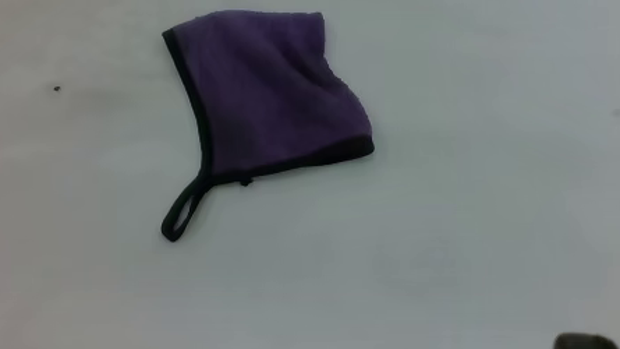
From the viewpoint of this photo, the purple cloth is 55.8 cm away.
